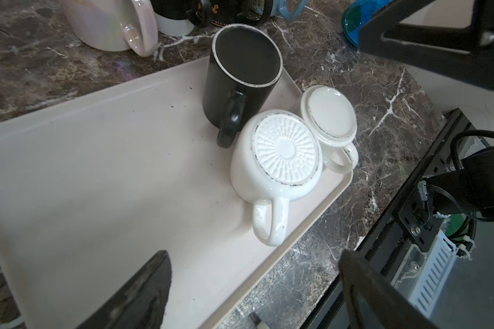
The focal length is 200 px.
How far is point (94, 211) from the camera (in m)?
0.204
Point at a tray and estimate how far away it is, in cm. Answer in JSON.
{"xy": [100, 181], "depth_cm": 21.4}
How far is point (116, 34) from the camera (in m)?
0.250
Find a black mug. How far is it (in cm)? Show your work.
Location: (245, 64)
Endpoints: (232, 143), (252, 26)
Size in pixels = sqrt((252 - 232)^2 + (143 - 26)^2) = 119 px
Actual size ≈ 12.7 cm
Depth = focal length * actual size / size in pixels = 200 * 12.7 / 119 = 21.3 cm
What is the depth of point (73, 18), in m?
0.230
